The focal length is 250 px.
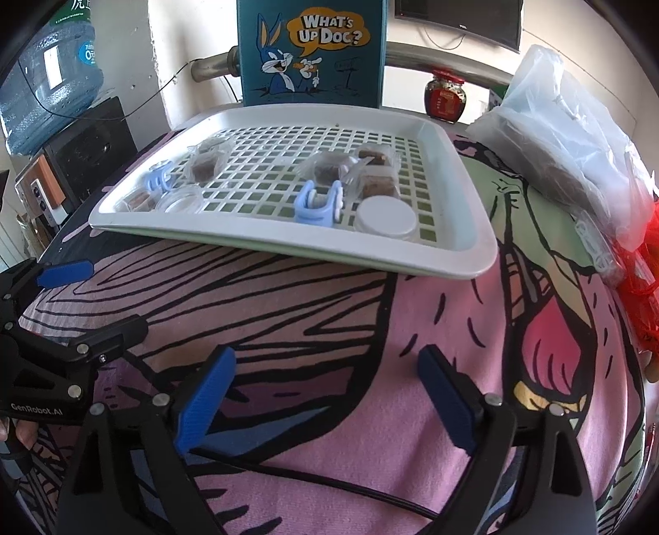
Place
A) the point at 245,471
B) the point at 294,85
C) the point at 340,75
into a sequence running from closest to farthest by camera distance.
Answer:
the point at 245,471, the point at 340,75, the point at 294,85

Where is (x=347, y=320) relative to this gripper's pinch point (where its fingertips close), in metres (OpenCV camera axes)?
(0.010, -0.014, 0.000)

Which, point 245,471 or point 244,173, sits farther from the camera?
point 244,173

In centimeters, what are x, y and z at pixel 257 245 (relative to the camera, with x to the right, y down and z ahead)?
(-3.3, -1.6, 11.7)

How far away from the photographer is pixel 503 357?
0.110 meters

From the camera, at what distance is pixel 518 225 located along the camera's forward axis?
0.179 metres

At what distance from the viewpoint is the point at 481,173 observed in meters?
0.234

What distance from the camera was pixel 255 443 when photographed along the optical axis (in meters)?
0.091

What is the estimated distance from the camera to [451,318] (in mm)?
128

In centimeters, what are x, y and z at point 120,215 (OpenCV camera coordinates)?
(-15.0, -4.6, 13.5)

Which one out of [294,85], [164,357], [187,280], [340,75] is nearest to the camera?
[164,357]

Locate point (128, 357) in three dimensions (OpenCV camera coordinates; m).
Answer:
(-0.118, 0.048, 0.111)

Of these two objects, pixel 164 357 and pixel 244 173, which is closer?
pixel 164 357

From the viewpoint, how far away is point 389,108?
399mm

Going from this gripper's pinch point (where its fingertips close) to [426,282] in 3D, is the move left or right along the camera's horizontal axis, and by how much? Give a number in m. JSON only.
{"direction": "right", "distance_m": 0.059}

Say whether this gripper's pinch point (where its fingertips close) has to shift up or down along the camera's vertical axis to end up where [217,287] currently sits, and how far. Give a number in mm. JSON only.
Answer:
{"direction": "up", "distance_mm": 31}

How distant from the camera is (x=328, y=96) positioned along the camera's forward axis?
1.168ft

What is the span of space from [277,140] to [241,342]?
0.226 metres

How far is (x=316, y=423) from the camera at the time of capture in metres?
0.097

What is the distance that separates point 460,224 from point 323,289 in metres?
0.095

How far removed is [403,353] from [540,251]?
16.2 cm

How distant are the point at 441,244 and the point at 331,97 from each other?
14.28 inches

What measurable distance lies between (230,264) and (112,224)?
0.328ft

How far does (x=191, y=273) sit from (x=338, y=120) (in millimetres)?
249

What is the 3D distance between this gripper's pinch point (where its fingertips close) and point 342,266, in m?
0.049

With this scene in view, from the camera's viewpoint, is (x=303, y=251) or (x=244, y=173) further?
(x=244, y=173)

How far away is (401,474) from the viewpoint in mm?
80
